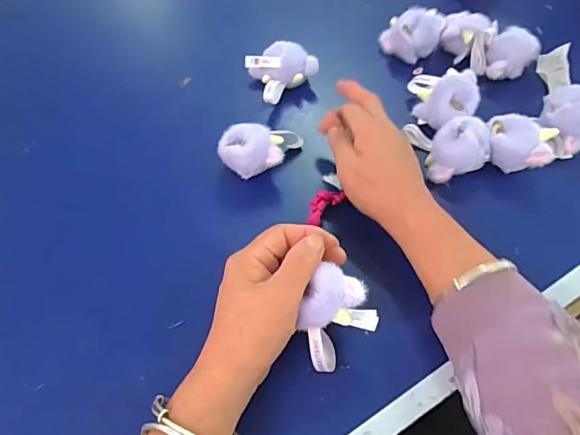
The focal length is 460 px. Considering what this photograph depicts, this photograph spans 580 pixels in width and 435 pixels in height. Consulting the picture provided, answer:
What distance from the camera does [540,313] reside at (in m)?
0.299

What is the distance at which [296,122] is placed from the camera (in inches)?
19.92

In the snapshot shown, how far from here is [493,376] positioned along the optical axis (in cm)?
29.6

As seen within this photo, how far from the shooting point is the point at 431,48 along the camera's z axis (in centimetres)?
54.0

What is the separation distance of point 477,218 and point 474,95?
131mm

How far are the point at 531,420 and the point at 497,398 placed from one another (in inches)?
0.90

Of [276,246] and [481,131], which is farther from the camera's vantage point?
[481,131]

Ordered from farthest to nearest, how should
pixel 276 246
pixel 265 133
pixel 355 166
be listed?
1. pixel 265 133
2. pixel 355 166
3. pixel 276 246

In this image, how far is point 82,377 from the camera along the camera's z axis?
1.660 ft

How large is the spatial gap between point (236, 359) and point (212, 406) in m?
0.033

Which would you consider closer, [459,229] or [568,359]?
[568,359]

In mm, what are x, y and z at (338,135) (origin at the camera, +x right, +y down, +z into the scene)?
(45, -76, 428)

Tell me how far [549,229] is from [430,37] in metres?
0.255

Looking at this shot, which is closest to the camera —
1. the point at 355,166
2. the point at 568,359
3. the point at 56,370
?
the point at 568,359

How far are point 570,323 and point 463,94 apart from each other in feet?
0.835

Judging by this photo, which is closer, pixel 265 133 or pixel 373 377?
pixel 373 377

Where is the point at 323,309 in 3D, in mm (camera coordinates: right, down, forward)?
(24, 65, 323)

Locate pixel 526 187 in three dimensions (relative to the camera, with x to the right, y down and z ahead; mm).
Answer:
(231, -29, 453)

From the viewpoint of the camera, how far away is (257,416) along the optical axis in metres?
0.341

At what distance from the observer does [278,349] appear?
31.8cm

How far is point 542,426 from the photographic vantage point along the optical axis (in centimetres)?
27.0

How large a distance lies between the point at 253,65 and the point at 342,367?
335mm

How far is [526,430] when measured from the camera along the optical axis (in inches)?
10.90
